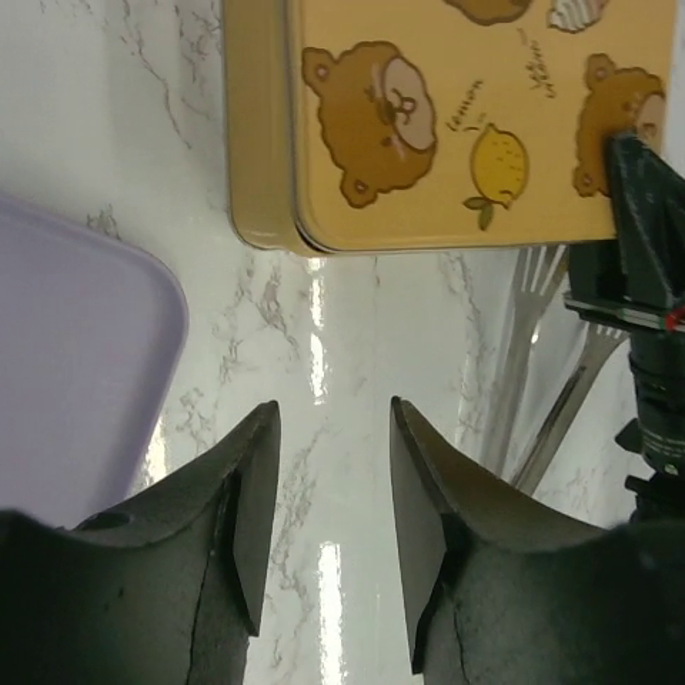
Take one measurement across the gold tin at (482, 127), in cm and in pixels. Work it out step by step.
Real size: about 20.5 cm
Opposite edges: (229, 127), (662, 127)
Size in the image = 662 - 229 = 433 px
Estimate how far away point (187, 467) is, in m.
0.099
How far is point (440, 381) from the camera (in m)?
0.389
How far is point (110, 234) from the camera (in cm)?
24.2
